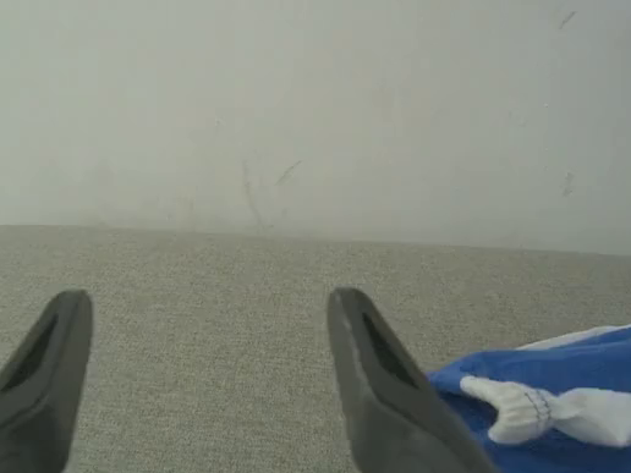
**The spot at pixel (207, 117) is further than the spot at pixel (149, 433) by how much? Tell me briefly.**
Roughly 0.249 metres farther from the camera.

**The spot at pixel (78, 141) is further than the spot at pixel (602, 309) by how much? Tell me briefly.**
Roughly 0.194 metres farther from the camera.

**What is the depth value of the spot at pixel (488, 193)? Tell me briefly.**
I'd say 0.532 metres.

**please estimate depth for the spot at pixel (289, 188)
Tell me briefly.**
0.546 metres from the camera.

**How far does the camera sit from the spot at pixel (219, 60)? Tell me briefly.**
Depth: 0.473 metres.

